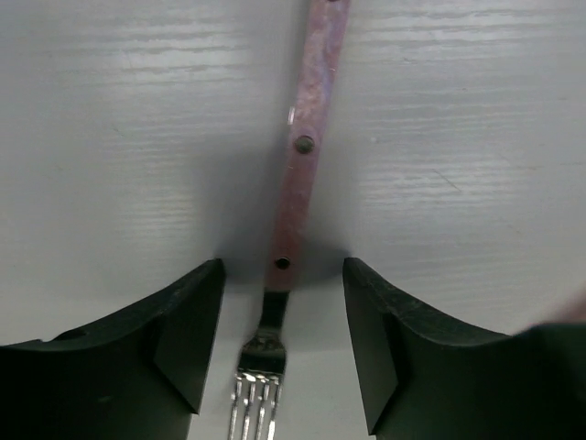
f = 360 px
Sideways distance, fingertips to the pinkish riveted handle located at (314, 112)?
1.3 centimetres right
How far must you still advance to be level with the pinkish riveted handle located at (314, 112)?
~2.8 centimetres
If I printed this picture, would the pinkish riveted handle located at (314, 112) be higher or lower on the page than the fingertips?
higher
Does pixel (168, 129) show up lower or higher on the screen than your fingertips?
higher
